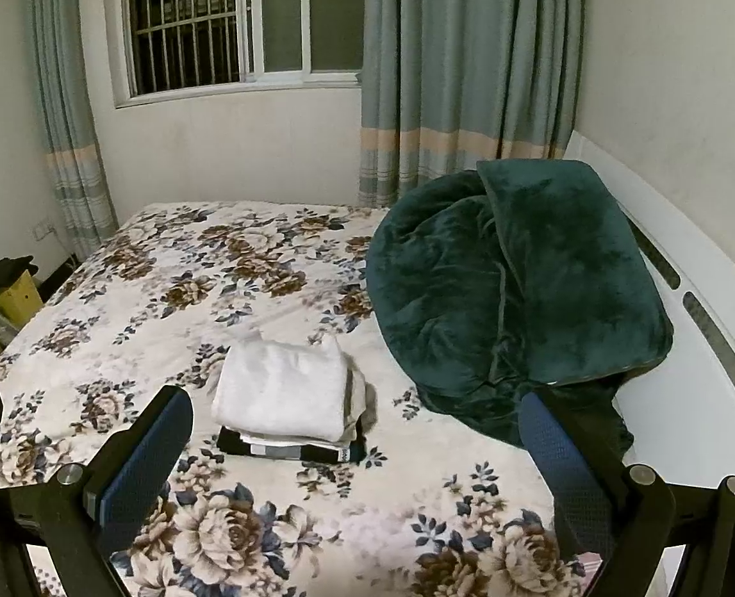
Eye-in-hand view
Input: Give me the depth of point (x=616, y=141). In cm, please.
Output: 101.5
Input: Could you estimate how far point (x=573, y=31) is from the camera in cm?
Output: 109.1
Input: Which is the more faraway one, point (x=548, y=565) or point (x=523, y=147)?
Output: point (x=523, y=147)
